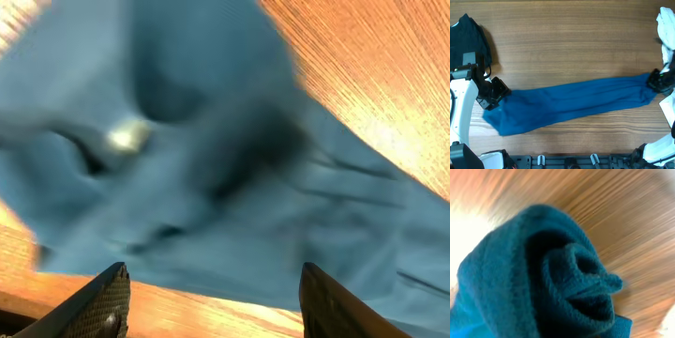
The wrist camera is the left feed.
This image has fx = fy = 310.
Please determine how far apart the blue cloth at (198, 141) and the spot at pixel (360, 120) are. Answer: 4.2 inches.
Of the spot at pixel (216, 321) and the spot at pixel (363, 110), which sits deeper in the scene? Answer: The spot at pixel (216, 321).
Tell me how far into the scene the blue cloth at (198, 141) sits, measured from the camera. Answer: 7.3 inches.
